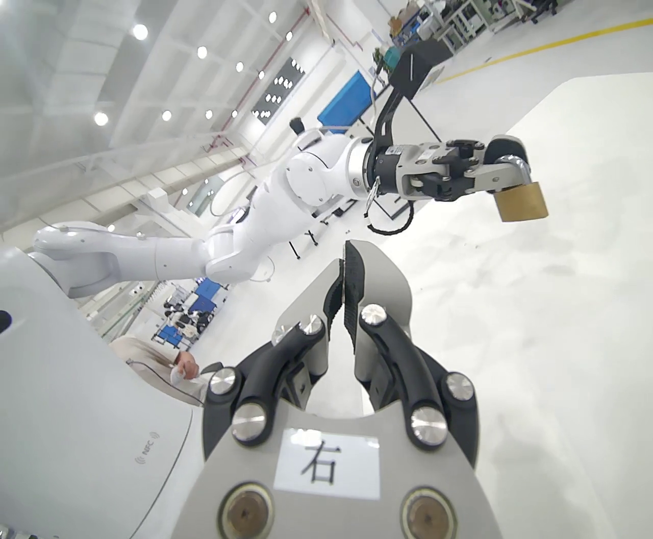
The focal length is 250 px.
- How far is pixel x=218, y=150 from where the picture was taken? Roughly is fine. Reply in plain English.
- The distance from the camera to pixel x=218, y=150 is 5.73 metres.
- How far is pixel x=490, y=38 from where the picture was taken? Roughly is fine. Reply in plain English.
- The distance from the camera to pixel x=490, y=38 is 3.66 metres.
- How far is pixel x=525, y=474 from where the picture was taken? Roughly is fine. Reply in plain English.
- The distance from the camera to pixel x=525, y=474 is 0.17 metres.
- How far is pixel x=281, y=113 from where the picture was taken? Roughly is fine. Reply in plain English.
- The distance from the camera to pixel x=281, y=113 is 5.54 metres.
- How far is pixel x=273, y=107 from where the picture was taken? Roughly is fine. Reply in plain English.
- The distance from the camera to pixel x=273, y=107 is 5.58 metres.
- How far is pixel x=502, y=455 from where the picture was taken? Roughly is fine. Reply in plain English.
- The distance from the camera to pixel x=502, y=455 is 0.19 metres.
